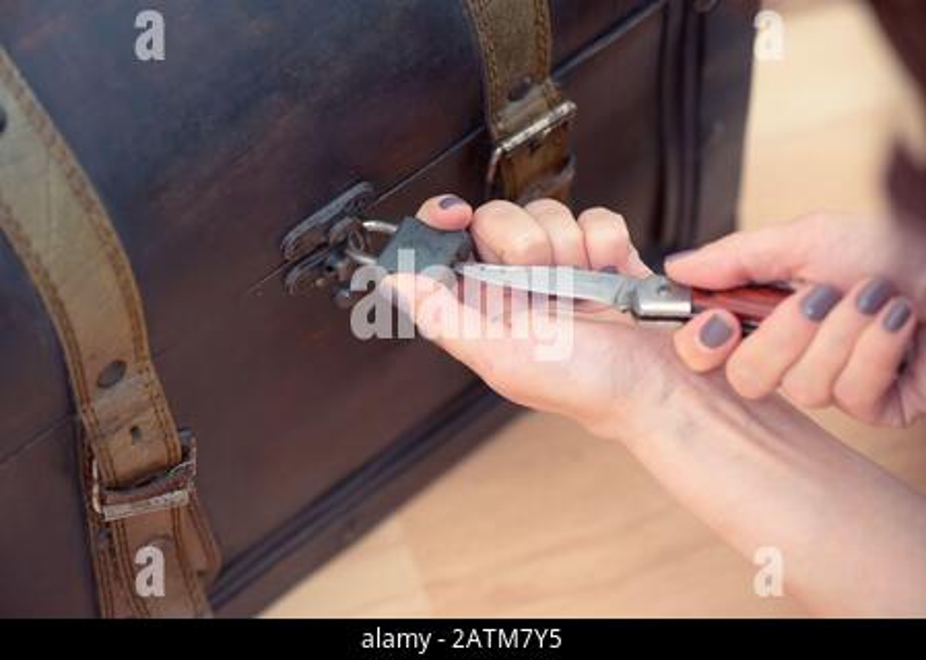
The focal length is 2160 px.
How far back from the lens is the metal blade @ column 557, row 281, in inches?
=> 29.7 in
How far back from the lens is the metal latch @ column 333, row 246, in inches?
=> 31.7 in
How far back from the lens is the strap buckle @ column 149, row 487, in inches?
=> 31.2 in
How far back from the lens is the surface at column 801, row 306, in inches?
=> 28.2 in
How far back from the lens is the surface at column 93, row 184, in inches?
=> 28.8 in
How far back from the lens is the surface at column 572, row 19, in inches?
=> 33.1 in
